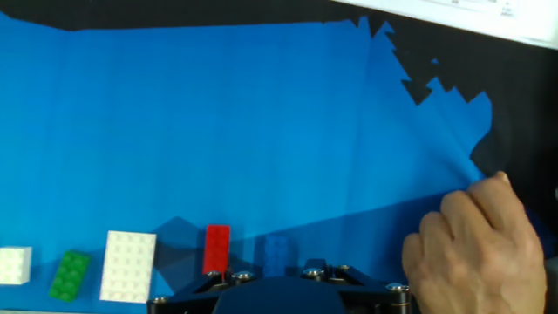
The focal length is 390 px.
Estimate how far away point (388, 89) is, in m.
0.305
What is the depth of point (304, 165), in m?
0.296
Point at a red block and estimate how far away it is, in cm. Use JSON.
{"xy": [218, 235], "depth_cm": 27.9}
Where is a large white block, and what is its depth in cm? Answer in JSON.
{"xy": [131, 247], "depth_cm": 27.8}
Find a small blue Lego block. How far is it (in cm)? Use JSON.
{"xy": [275, 249], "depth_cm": 28.9}
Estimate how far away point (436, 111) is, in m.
0.306
